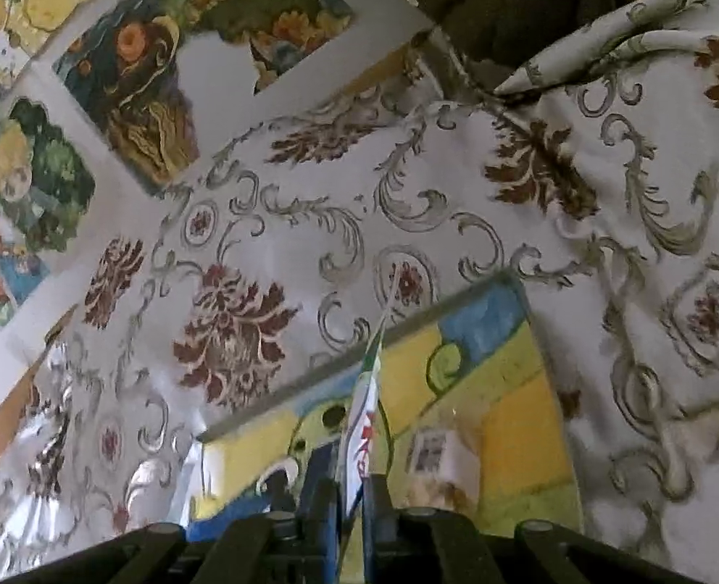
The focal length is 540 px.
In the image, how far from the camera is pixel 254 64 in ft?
3.074

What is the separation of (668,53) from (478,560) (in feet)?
1.282

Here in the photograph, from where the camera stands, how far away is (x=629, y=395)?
0.882 feet

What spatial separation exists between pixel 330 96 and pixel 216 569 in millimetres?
988

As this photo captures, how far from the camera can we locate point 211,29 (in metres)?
0.902

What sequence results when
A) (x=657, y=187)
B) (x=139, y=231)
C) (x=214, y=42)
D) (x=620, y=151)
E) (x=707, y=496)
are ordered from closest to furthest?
(x=707, y=496) < (x=657, y=187) < (x=620, y=151) < (x=139, y=231) < (x=214, y=42)

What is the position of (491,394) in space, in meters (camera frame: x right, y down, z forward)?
(0.088, 0.067, 0.349)

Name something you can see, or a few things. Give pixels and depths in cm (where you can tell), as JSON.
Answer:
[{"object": "cartoon box", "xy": [514, 429], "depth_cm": 31.4}, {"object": "white packet", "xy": [366, 422]}]

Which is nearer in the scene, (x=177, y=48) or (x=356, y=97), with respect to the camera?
(x=356, y=97)

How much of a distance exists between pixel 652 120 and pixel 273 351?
40.3cm

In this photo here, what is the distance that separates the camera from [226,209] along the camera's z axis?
25.75 inches

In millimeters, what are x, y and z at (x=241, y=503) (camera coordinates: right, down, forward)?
(-104, 185, 441)

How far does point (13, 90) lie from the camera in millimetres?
907

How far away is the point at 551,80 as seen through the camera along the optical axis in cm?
51.2

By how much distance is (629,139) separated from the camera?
1.244ft

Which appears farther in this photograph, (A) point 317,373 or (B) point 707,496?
(A) point 317,373

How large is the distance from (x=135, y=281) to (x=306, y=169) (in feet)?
0.956

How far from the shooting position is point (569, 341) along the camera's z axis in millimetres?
336
